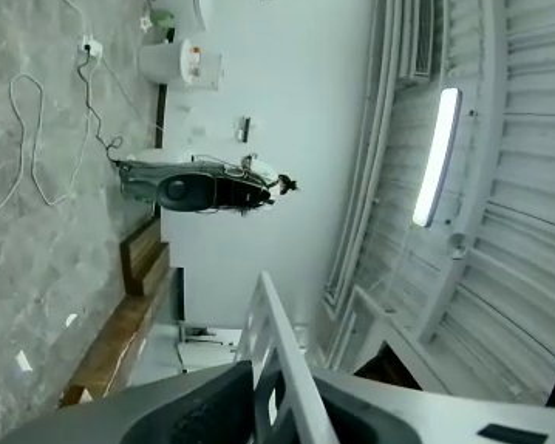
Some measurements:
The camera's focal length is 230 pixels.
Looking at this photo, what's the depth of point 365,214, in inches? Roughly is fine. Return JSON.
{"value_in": 113}
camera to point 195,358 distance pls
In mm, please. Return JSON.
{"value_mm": 3189}
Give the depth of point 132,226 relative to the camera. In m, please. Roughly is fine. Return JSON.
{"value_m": 2.06}
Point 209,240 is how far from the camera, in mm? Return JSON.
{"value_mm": 2978}
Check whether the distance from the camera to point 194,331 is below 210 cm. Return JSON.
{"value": false}
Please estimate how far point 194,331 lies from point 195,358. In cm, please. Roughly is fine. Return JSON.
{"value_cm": 48}
